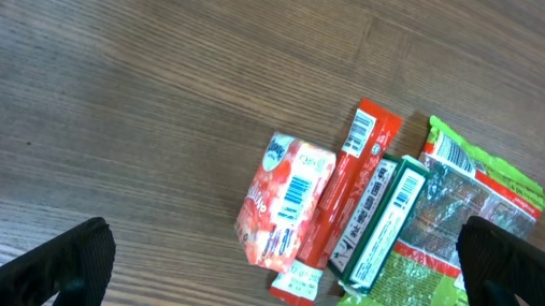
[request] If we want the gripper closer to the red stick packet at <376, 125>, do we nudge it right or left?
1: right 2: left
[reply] 1: right
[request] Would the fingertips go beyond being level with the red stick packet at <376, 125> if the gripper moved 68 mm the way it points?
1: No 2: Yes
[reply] 1: No
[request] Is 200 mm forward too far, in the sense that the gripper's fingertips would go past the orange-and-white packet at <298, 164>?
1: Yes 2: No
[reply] 1: Yes
